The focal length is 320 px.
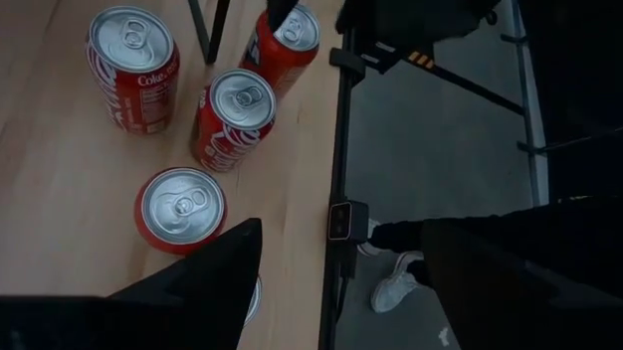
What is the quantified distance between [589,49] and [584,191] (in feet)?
2.93

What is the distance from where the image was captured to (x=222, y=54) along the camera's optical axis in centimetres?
40.1

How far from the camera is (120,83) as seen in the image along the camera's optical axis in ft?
0.79

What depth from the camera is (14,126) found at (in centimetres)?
29.6

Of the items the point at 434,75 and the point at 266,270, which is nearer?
the point at 266,270

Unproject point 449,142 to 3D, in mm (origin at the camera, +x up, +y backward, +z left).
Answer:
(180, -1784, -767)

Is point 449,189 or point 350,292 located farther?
point 449,189

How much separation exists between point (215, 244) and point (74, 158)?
306 millimetres

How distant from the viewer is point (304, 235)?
39.0 centimetres

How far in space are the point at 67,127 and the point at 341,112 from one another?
318 mm

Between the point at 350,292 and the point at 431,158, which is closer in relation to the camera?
the point at 350,292

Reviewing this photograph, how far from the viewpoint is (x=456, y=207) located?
1687 mm

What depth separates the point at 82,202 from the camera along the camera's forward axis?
30.4 centimetres

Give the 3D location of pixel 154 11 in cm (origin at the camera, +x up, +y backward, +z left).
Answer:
(19.1, -37.7, 18.3)

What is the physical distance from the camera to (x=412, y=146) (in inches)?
65.24

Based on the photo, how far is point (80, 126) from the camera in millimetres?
317

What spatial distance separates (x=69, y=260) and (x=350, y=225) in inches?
10.75
